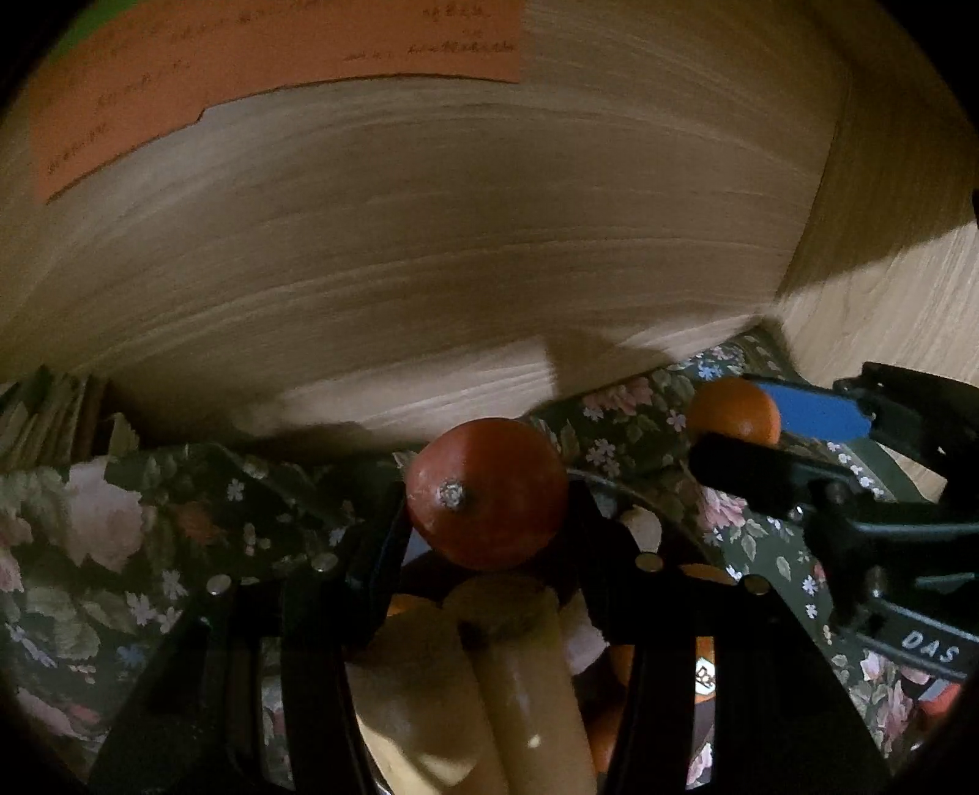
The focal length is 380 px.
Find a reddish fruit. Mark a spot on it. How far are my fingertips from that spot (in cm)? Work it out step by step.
Where the fingertips would meet: at (484, 498), depth ~ 13.1 cm
Reddish fruit: at (487, 490), depth ~ 9.8 cm
Forward = object depth - fingertip depth = 9.8 - 13.1 = -3.3 cm
Right of the fingertips ~ 0.1 cm
Down from the fingertips ~ -1.1 cm
Total distance = sqrt(forward**2 + right**2 + down**2) = sqrt((-3.3)**2 + 0.1**2 + (-1.1)**2) = 3.5 cm
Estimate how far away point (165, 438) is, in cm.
13.8
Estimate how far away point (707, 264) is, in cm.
21.3
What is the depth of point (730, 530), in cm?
18.4
